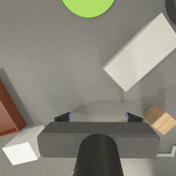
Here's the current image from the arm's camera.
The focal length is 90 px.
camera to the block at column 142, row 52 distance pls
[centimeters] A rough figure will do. The block at column 142, row 52 sits about 12 cm away.
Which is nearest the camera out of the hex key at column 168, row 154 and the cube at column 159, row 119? Looks like the cube.
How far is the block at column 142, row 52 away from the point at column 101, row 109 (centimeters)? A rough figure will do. Straight line: 13 cm.
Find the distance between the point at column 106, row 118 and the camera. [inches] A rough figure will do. I'd estimate 8 in.
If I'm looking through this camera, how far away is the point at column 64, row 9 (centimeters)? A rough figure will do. That's 15 cm.
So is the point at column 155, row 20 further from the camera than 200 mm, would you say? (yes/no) no
